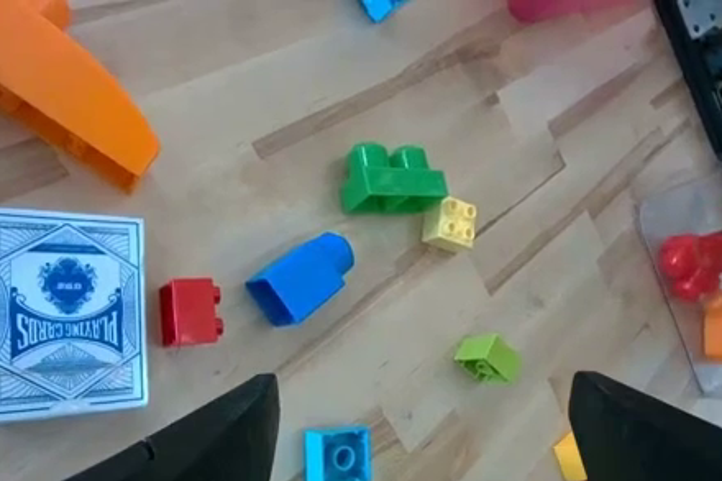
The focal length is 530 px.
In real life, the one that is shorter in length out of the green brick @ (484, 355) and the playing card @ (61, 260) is the green brick.
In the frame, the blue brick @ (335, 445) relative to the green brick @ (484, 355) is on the left.
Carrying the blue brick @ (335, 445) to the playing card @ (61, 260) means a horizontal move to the left in the frame.
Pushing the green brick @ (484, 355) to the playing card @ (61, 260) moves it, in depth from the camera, closer
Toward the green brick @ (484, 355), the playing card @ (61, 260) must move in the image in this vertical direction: down.
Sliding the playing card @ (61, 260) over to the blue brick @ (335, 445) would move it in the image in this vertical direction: down.
